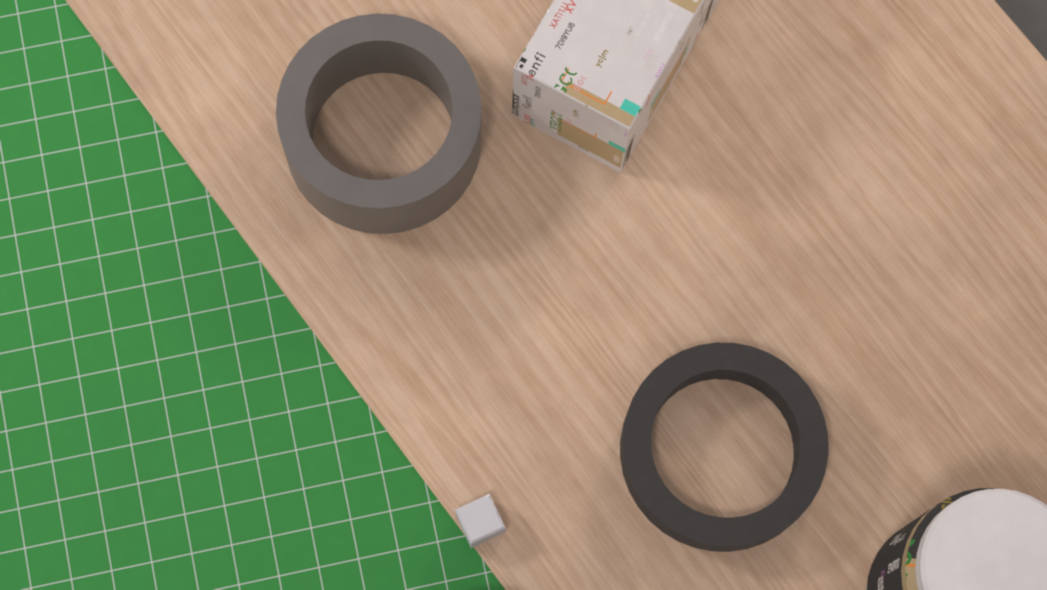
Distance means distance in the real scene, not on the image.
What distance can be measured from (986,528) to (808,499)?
0.123m

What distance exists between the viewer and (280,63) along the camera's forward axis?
3.589ft

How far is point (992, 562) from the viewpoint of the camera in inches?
35.78

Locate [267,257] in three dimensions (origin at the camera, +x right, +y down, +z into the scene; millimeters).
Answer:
(-136, -20, 1067)

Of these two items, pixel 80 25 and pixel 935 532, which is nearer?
pixel 935 532

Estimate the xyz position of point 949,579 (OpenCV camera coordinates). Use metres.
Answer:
(0.192, 0.128, 0.907)

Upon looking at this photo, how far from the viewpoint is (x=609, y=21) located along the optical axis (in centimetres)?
102.5

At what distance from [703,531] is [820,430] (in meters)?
0.080

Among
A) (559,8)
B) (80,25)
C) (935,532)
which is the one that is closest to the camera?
(935,532)

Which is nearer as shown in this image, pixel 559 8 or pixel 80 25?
pixel 559 8

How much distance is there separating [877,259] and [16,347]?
45.6 cm

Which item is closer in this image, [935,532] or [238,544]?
[935,532]

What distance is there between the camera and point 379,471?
104.1 cm

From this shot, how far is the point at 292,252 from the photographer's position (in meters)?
1.068

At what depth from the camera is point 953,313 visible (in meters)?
1.066

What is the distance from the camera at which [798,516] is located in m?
1.014

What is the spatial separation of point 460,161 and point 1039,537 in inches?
13.45

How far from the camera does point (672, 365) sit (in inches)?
40.63

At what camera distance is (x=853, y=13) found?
1.107 metres

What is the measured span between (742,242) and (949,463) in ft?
0.518

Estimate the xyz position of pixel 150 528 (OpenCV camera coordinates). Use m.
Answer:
(-0.191, 0.120, 1.032)

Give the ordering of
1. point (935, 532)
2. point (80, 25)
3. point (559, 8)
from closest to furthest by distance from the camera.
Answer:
point (935, 532) → point (559, 8) → point (80, 25)

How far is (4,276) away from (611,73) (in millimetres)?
337
